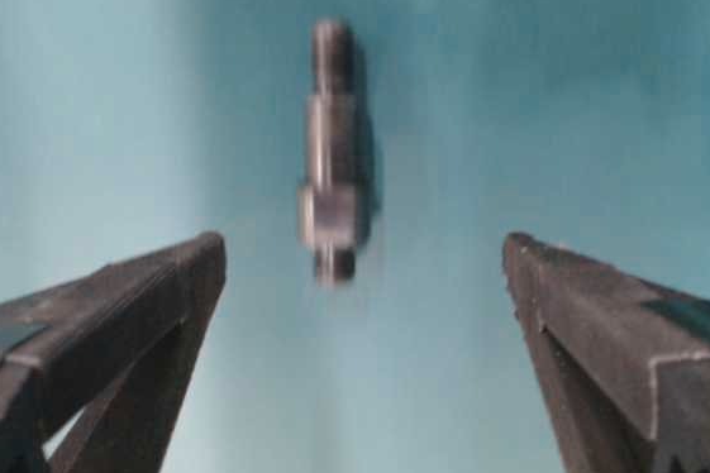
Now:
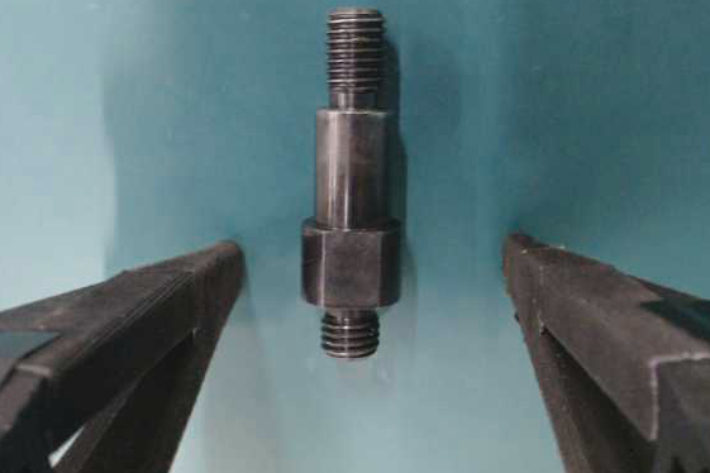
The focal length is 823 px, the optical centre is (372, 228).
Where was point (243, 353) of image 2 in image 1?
[253, 286]
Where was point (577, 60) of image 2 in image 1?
[501, 55]
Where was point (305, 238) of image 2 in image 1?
[298, 192]
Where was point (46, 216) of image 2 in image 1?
[100, 183]
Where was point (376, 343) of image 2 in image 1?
[354, 274]
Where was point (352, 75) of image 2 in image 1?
[330, 70]
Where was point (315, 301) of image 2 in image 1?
[306, 242]
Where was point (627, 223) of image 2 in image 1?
[544, 178]
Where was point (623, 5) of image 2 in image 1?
[533, 13]
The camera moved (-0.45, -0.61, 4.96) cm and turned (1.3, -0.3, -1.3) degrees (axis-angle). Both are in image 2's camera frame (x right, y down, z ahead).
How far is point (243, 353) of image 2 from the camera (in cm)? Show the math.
In image 1: (253, 286)
Lens distortion: small
Without the rotation = (253, 286) rotated by (-1.3, 0.3, 1.3) degrees = (256, 302)
Shift in y = 302 - 353 = -51 px
Pixels from centre = 302 - 228 = 74 px
Depth = (focal length * move down - pixels from centre * move ahead) / shift = (823 * (-0.61) - 74 * 4.96) / (-51) = (-502.03 - 367.04) / (-51) = -869.07 / (-51) = 17.0 cm
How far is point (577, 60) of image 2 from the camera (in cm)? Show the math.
In image 1: (501, 55)
Lens distortion: small
Without the rotation = (501, 55) rotated by (-1.3, 0.3, 1.3) degrees = (509, 77)
Shift in x = 509 - 577 = -68 px
Pixels from centre = 509 - 372 = 137 px
Depth = (focal length * move right - pixels from centre * move ahead) / shift = (823 * (-0.45) - 137 * 4.96) / (-68) = (-370.35 - 679.52) / (-68) = -1049.87 / (-68) = 15.4 cm
